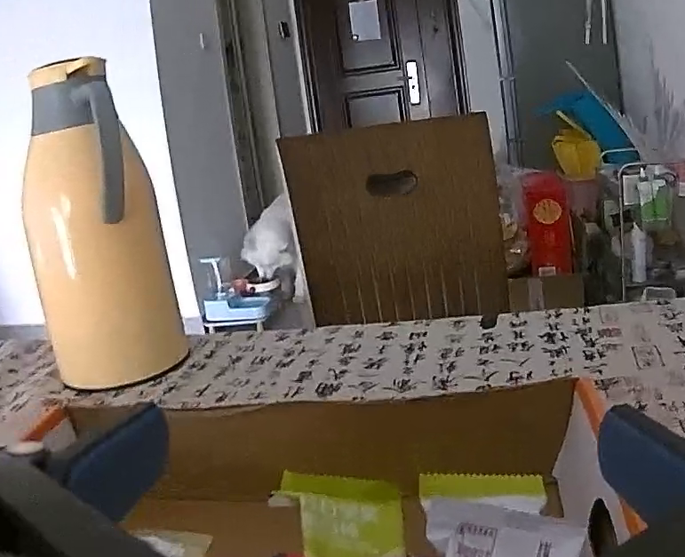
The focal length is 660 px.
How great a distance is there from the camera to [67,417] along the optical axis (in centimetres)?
40.1

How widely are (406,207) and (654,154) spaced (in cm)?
147.7

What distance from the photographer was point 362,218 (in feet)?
3.904

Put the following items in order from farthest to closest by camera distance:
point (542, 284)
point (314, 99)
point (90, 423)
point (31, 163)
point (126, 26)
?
1. point (314, 99)
2. point (126, 26)
3. point (542, 284)
4. point (31, 163)
5. point (90, 423)

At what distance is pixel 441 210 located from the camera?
47.12 inches

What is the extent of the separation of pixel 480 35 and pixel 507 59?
5.632 ft

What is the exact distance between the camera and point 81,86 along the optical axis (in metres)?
0.546

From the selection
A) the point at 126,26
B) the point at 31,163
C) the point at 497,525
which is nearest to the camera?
the point at 497,525

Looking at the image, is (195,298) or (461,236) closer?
(461,236)

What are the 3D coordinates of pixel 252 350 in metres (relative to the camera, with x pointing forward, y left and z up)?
(0.659, 0.090, -0.072)

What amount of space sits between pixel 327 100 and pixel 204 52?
1.745m

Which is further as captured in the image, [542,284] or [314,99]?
[314,99]

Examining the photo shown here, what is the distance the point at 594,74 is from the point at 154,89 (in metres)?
1.974

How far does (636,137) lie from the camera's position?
215.1 centimetres

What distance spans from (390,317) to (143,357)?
2.195 ft

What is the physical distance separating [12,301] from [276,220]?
5.051 feet

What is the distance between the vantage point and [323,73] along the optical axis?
4.769 meters

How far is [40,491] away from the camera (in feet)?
0.248

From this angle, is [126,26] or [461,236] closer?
[461,236]

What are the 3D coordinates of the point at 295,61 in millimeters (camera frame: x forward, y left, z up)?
(4582, 351, 1551)

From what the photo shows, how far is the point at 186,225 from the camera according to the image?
9.579 feet

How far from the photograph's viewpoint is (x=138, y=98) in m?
2.738

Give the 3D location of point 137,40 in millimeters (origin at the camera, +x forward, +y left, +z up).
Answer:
(2661, 907, 1025)
